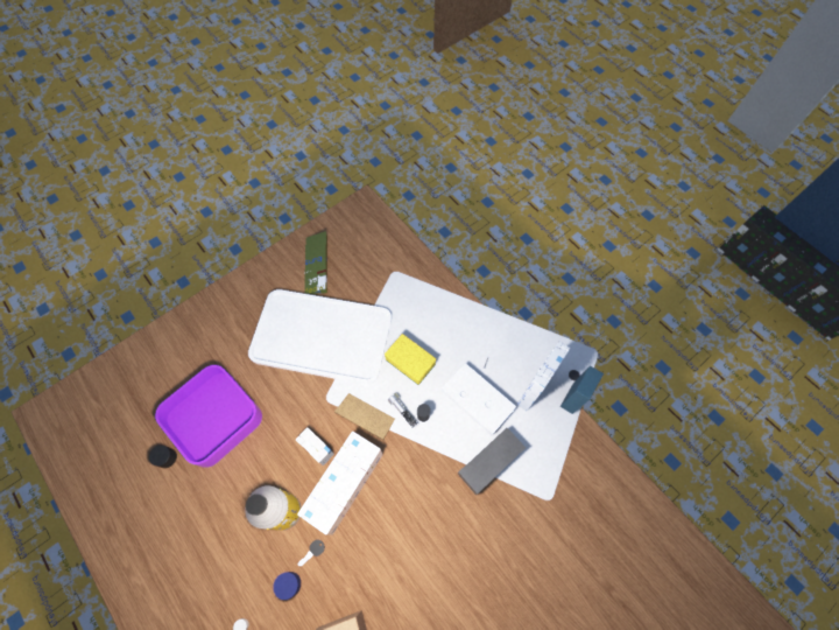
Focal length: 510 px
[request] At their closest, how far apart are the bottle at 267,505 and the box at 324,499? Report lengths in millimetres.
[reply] 9 mm
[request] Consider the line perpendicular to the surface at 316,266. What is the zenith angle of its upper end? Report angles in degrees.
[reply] 23 deg
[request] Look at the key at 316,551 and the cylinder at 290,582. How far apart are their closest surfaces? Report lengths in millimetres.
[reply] 12 mm
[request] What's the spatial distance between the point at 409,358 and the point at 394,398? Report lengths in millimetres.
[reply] 83 mm
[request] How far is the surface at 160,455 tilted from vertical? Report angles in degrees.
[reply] 89 deg
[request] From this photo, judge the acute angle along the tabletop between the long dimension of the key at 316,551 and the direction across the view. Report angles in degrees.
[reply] 33 deg
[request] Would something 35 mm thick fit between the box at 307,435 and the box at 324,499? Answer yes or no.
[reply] no
